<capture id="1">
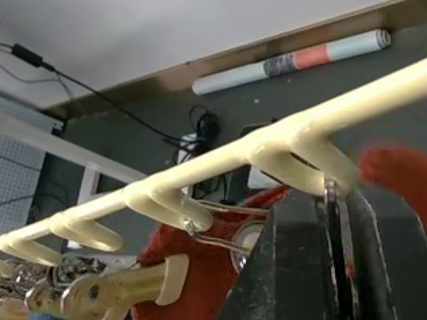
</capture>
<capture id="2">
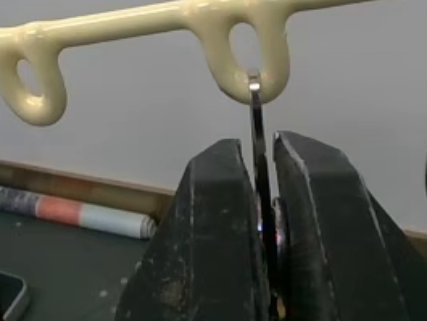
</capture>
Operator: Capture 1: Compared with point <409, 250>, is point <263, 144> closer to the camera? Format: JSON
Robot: {"value": false}
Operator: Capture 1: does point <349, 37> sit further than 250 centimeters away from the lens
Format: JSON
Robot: {"value": false}
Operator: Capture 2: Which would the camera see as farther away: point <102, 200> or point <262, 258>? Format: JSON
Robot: {"value": "point <102, 200>"}
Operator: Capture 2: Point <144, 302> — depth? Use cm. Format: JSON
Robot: {"value_cm": 6.9}
